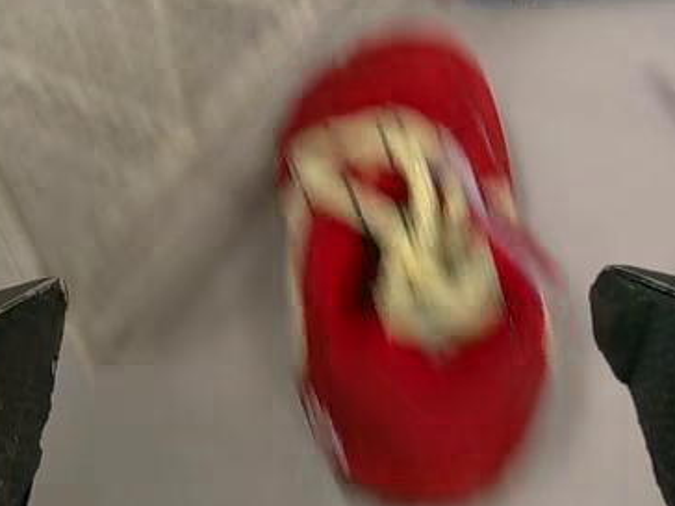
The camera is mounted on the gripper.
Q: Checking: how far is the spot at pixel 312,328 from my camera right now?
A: 155 mm
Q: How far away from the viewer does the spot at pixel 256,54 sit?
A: 255 mm
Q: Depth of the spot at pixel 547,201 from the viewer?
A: 221 mm
